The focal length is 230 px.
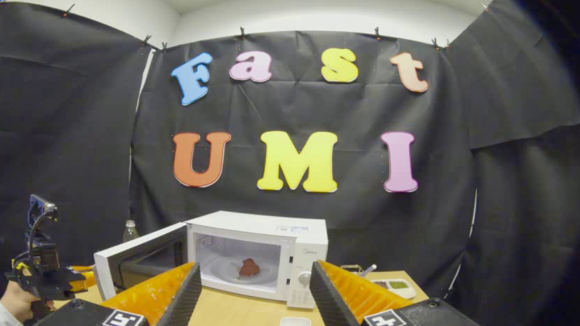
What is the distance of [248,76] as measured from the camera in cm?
114.6

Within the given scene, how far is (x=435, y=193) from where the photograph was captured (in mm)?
904

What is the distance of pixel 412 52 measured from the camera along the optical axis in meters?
1.055

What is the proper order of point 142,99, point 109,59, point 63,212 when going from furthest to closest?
point 142,99
point 109,59
point 63,212

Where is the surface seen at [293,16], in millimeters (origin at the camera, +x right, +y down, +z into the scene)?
(104, -1390, 1522)

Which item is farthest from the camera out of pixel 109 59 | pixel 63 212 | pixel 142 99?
pixel 142 99

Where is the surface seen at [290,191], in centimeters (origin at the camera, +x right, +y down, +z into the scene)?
(0.4, 14.7, 101.4)

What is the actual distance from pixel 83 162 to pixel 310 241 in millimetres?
1098

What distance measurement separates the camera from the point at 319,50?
45.09 inches

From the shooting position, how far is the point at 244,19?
164.8 centimetres

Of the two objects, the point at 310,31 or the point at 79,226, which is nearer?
the point at 79,226

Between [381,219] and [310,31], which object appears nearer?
[381,219]

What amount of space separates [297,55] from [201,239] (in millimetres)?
1153

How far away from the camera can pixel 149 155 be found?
42.15 inches

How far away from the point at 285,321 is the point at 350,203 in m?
0.656

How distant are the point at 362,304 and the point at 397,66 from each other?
1318 millimetres

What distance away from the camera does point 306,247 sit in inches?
20.42

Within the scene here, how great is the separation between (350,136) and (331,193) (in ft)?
1.036

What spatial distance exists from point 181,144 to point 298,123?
0.619 m

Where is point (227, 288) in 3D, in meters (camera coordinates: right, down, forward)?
(-0.169, 0.424, 0.555)

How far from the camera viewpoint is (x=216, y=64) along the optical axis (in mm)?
1190

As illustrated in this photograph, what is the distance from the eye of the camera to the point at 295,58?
3.774 ft

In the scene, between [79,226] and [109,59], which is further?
[109,59]
